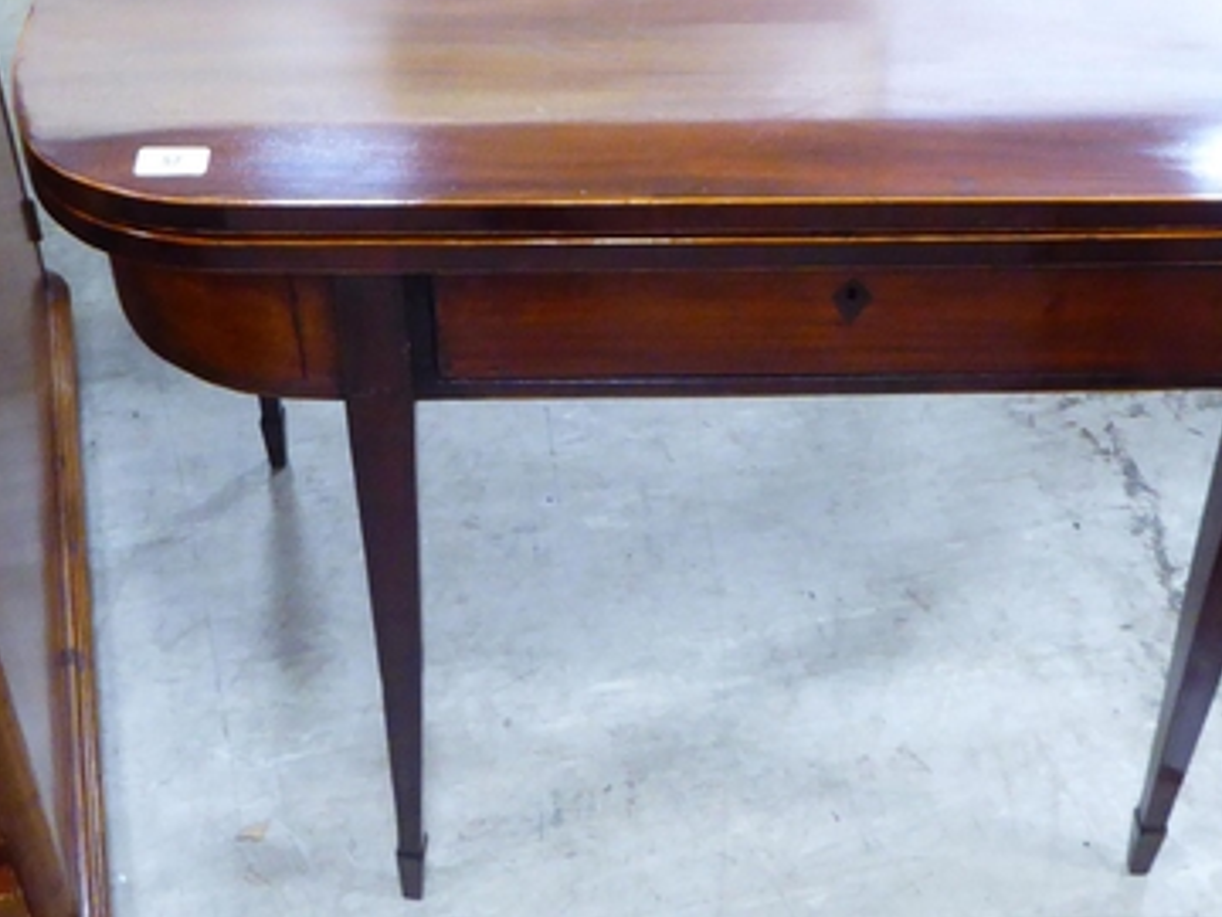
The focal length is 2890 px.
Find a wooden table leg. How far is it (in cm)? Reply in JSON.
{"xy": [392, 531], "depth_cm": 195.8}
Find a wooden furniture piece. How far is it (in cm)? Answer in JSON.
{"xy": [806, 110], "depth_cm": 177.4}
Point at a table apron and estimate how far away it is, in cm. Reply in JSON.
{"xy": [806, 327], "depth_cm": 181.7}
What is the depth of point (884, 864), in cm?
228.0
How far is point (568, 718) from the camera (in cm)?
238.2
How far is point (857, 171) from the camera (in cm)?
172.4
